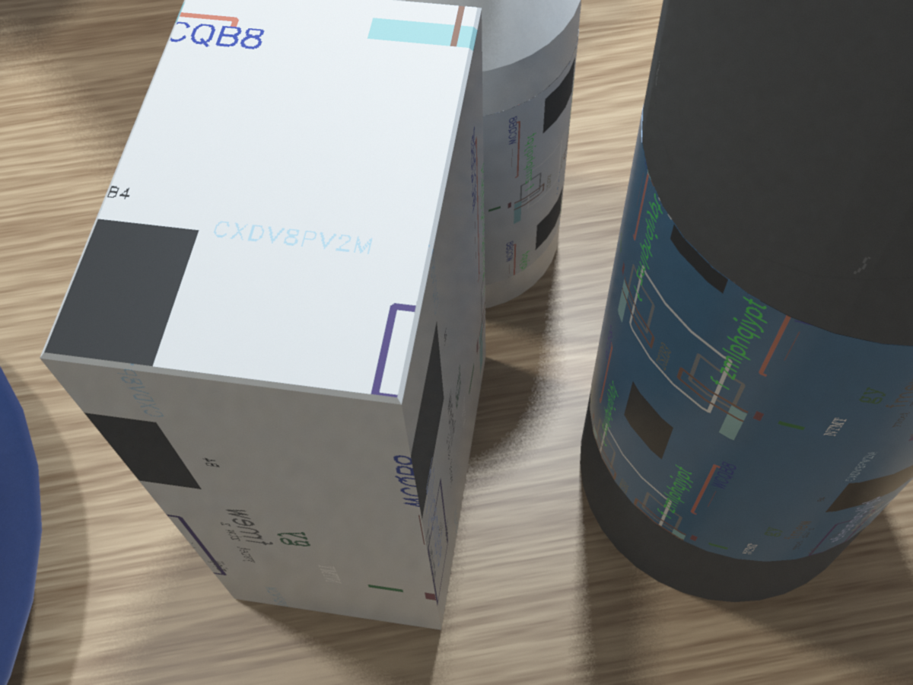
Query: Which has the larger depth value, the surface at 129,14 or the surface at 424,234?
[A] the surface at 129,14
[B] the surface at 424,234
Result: [A] the surface at 129,14
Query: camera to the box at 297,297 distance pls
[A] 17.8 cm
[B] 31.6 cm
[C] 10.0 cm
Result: [A] 17.8 cm
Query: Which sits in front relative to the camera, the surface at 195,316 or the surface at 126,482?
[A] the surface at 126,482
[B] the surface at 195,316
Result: [B] the surface at 195,316
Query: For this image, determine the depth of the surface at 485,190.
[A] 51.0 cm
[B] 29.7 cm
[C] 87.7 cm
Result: [B] 29.7 cm
